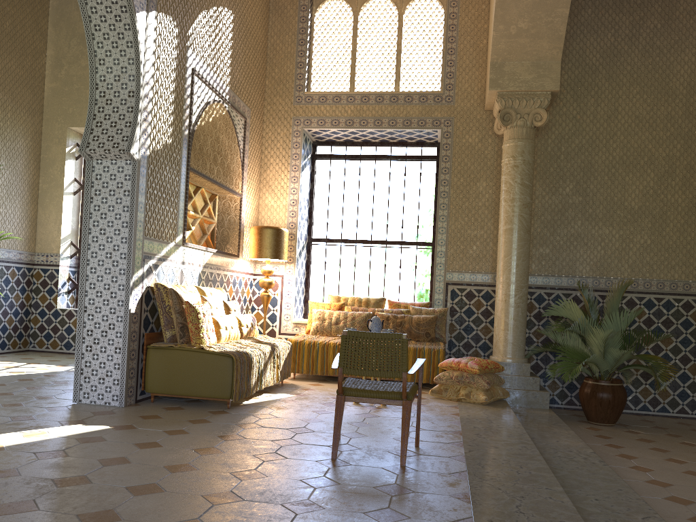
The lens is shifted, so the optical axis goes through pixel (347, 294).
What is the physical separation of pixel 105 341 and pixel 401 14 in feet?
29.3

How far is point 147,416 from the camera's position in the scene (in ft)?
23.2

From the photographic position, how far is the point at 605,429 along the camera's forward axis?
9.71m

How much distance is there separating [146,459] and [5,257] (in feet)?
30.1

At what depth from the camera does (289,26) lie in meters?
12.5

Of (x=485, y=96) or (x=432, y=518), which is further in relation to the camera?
(x=485, y=96)

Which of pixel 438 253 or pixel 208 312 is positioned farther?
pixel 438 253

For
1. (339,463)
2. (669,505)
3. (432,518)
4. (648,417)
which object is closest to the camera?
(432,518)

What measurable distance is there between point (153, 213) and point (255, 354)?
7.79ft

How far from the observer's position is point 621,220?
37.2ft

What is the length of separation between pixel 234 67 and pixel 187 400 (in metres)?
6.05

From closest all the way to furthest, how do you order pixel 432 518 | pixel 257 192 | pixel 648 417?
1. pixel 432 518
2. pixel 648 417
3. pixel 257 192

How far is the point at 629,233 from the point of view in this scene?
37.2ft

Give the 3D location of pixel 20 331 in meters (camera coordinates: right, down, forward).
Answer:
(-7.06, 0.79, 12.96)

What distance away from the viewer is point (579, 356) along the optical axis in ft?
31.3

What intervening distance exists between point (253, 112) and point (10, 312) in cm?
662

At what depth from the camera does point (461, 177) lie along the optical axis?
11.8 m

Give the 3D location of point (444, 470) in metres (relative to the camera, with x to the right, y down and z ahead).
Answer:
(0.87, 1.58, 5.43)

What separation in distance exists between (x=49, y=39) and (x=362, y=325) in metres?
9.52

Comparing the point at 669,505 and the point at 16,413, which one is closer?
the point at 669,505

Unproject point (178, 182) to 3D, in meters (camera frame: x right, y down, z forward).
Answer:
(-2.47, -1.63, 8.76)

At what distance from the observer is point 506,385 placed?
1053 cm

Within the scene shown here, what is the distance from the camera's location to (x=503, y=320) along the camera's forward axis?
10.8 metres
